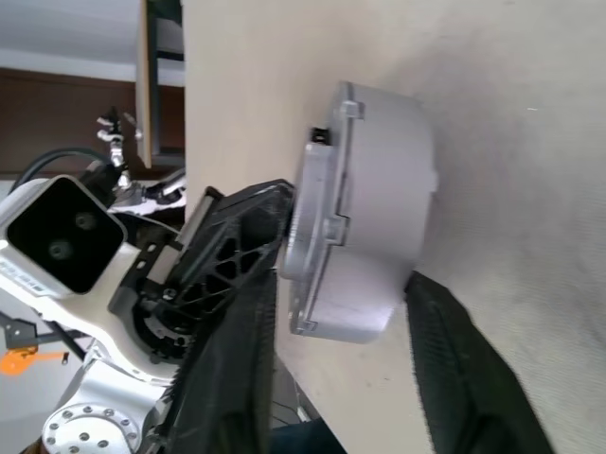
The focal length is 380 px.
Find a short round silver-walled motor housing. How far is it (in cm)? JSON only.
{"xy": [364, 208], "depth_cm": 8.3}
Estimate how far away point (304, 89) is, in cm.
22.6
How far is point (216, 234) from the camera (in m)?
0.13
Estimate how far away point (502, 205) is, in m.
0.12
